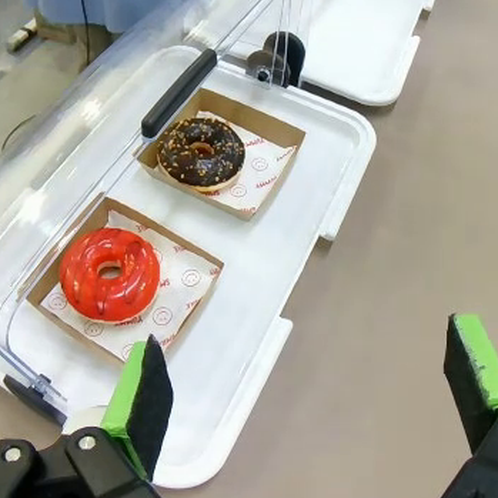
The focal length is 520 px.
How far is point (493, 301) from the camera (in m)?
0.51
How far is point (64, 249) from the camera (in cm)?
46.1
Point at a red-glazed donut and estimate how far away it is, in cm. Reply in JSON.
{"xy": [112, 300], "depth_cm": 42.4}
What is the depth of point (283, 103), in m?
0.61
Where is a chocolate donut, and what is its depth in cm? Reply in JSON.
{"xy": [200, 151], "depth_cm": 54.2}
